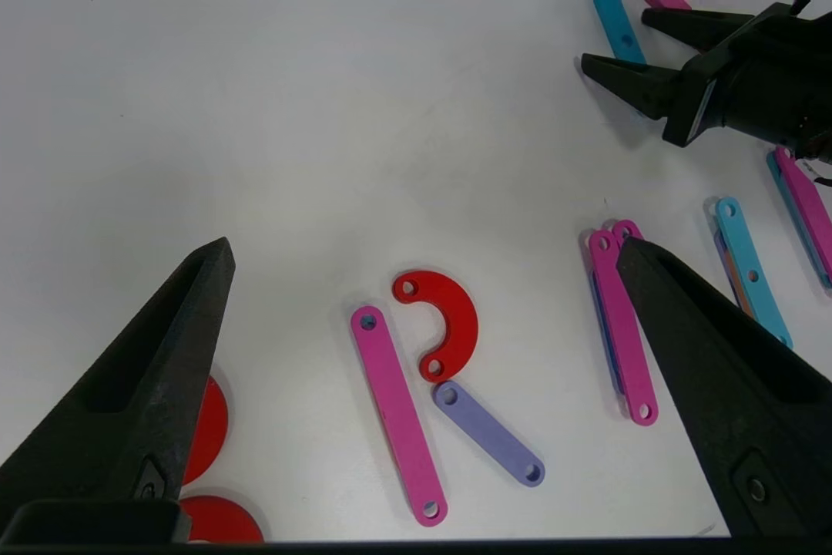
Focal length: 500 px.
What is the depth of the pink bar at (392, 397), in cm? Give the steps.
Actual size ≈ 13.3 cm
Edges: (362, 306), (434, 525)
Apparent size = √((434 - 362)² + (525 - 306)²) = 231 px
Depth = focal length · actual size / apparent size = 500 · 13.3 / 231 = 28.8 cm
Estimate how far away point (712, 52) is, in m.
0.299
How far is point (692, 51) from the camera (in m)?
0.385
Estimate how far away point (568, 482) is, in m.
0.312
